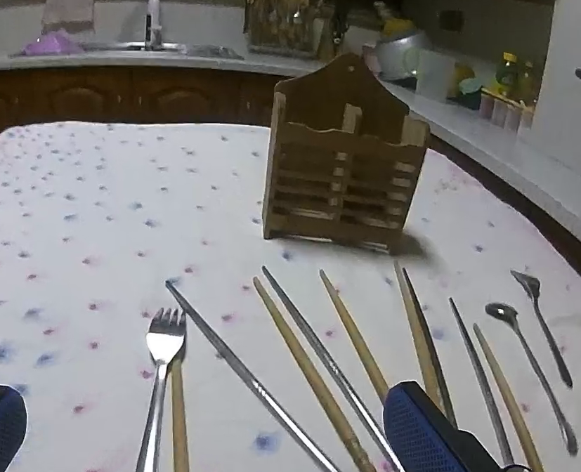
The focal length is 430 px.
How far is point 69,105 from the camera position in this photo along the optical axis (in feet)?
4.038

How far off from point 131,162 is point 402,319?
390 millimetres

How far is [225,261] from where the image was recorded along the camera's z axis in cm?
37.1

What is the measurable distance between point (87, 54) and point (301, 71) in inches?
27.74

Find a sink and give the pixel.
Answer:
[143, 48]

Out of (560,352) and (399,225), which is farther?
(399,225)

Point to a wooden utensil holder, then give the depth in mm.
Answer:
[344,170], 399 mm

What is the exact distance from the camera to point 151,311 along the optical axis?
0.968 feet

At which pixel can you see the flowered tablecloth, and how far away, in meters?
[55,251], 0.333 meters

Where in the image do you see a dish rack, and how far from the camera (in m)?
(286,19), 1.617 m

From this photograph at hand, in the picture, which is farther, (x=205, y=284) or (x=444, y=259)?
(x=444, y=259)

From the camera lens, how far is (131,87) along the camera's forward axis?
1.263 metres

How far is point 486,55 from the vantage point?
1.451 m

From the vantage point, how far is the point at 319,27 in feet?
5.658

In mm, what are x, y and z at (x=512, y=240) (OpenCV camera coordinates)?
(308, 2, 541)

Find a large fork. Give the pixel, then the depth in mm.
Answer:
(157, 412), 221 mm

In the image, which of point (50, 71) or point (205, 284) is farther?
point (50, 71)

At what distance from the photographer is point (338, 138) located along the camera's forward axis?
38.3 cm

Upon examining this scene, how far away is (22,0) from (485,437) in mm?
2085

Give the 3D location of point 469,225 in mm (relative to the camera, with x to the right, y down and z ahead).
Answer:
(245, -17, 555)

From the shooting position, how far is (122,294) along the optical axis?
0.997ft

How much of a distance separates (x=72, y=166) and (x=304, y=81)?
0.308 meters
